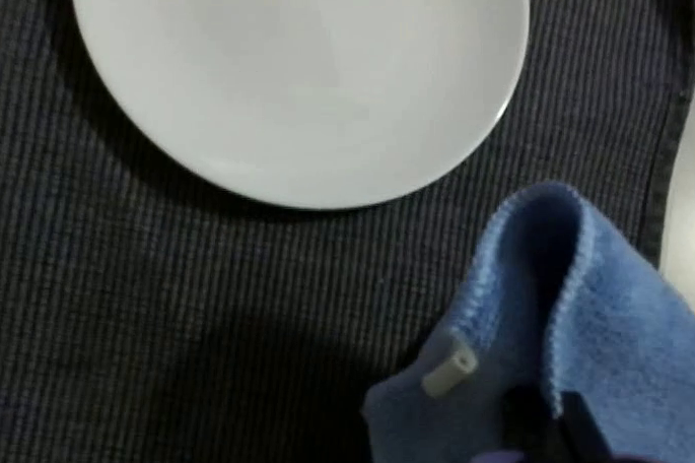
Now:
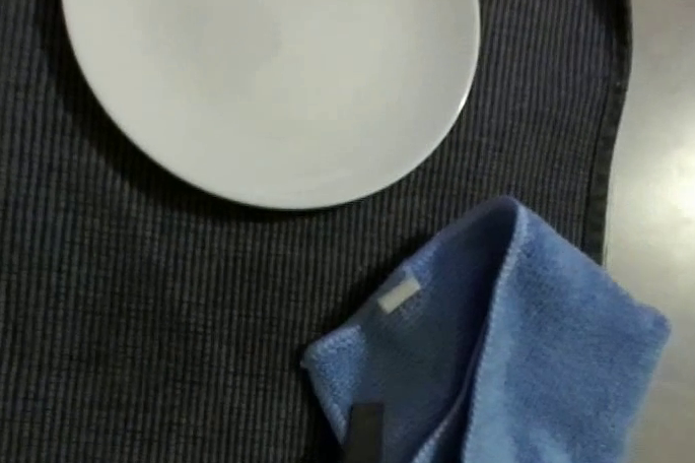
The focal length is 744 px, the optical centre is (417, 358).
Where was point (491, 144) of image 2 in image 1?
[536, 152]
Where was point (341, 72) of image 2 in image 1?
[373, 64]
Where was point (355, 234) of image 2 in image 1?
[378, 241]
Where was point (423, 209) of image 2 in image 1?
[456, 219]
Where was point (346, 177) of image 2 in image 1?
[372, 177]
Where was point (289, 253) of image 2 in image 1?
[303, 259]
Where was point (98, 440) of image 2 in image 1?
[72, 456]
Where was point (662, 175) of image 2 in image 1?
out of view
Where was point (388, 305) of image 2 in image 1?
moved
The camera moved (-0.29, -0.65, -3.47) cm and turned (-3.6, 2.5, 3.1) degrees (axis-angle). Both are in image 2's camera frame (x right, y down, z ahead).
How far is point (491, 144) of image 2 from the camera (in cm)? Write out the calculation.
Same point in image 1: (536, 152)
Lens distortion: small
With the camera's turn undone = (536, 152) rotated by (3.6, -2.5, -3.1) degrees = (492, 97)
Shift in y = 97 − 144 = -47 px
Pixels from centre = 97 − 358 = -261 px
Depth = (focal length × move down − pixels from centre × move ahead) / shift = (744 × (-0.65) − (-261) × (-3.47)) / (-47) = (-483.6 − 905.67) / (-47) = -1389.27 / (-47) = 29.6 cm
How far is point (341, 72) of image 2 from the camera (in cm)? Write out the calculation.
Same point in image 1: (373, 64)
Lens distortion: small
With the camera's turn undone = (373, 64) rotated by (3.6, -2.5, -3.1) degrees = (321, 11)
Shift in y = 11 − 72 = -61 px
Pixels from centre = 11 − 358 = -347 px
Depth = (focal length × move down − pixels from centre × move ahead) / shift = (744 × (-0.65) − (-347) × (-3.47)) / (-61) = (-483.6 − 1204.09) / (-61) = -1687.69 / (-61) = 27.7 cm
